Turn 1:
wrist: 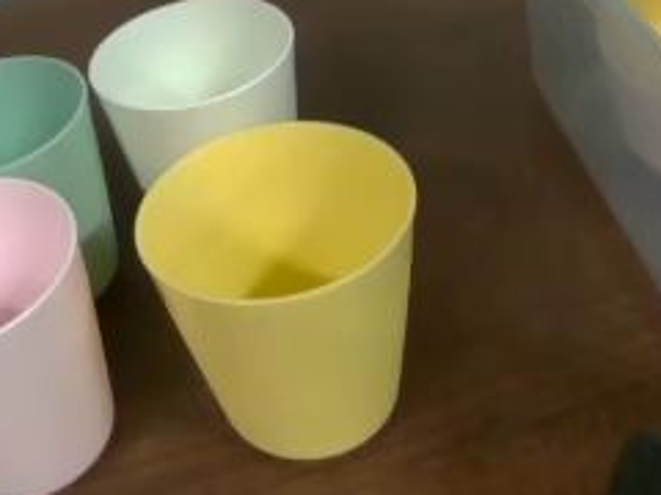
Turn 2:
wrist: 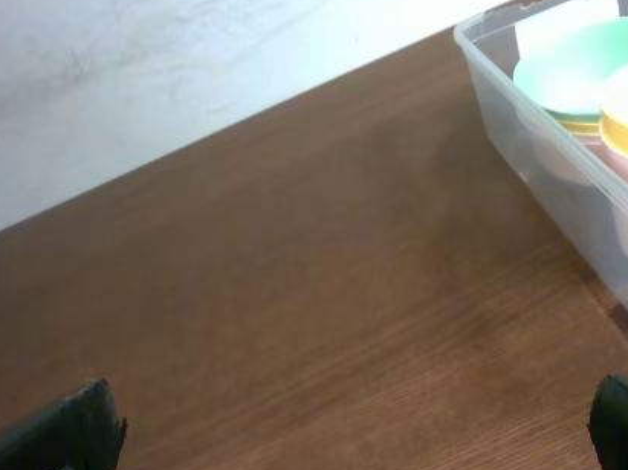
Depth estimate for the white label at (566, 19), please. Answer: 13.8 inches.
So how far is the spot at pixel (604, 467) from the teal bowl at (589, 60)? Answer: Roughly 13.5 inches in a straight line.
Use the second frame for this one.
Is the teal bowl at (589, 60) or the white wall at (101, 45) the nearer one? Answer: The teal bowl, it seems.
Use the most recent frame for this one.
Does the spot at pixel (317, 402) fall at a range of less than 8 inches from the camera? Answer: no
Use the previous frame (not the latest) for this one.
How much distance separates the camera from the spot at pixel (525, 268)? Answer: Around 13.4 inches.
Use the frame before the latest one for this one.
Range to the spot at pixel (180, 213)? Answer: Roughly 10.7 inches from the viewpoint.
